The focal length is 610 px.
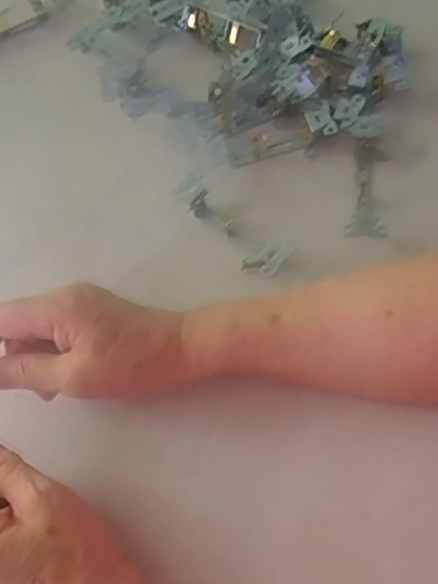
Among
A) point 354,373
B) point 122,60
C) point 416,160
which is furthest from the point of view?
point 122,60

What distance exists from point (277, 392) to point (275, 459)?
0.152 feet

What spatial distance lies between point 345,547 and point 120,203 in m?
0.309

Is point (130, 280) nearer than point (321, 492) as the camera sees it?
No

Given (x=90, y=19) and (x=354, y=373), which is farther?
(x=90, y=19)

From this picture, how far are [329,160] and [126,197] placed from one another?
16.3 cm

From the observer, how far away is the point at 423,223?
1.559 ft

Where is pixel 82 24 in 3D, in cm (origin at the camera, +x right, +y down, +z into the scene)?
(-11.4, -22.8, 56.5)

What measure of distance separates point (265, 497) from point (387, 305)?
0.501 ft

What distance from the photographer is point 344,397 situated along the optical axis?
40.7 centimetres

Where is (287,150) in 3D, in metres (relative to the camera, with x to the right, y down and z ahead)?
(0.057, -0.112, 0.497)

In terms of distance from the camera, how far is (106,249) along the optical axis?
1.643ft

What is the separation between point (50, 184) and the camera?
1.688 ft

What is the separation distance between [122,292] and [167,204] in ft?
0.254

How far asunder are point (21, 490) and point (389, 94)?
0.406 m

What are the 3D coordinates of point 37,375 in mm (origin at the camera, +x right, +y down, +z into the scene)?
(-113, 54, 396)

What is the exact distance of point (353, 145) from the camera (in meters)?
0.479

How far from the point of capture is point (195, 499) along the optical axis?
40.5 cm

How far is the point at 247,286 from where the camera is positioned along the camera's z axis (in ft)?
1.498

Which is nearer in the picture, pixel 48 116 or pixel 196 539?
pixel 196 539

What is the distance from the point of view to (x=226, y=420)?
1.358 feet

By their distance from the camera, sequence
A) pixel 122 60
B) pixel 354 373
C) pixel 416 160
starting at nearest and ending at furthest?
pixel 354 373, pixel 416 160, pixel 122 60

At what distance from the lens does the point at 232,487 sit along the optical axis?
15.84 inches
